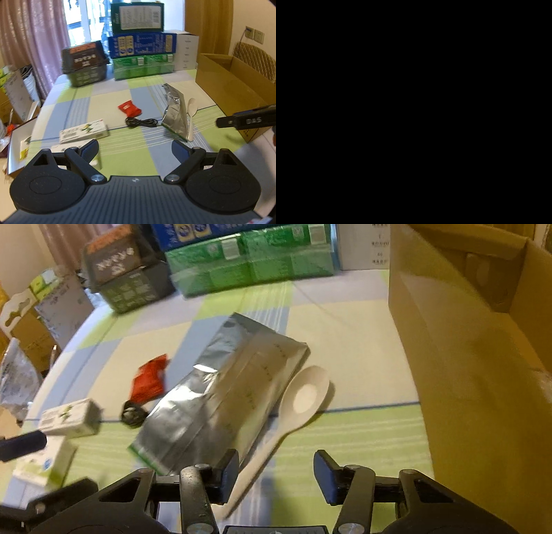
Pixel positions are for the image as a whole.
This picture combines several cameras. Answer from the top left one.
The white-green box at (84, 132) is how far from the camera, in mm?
294 mm

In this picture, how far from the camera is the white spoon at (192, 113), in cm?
35.9 cm

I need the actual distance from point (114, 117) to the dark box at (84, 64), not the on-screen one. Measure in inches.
9.8 in

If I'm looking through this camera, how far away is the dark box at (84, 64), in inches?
17.4 in

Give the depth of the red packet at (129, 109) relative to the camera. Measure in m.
0.361 m

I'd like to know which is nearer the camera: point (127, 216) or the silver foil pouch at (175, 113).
Point (127, 216)

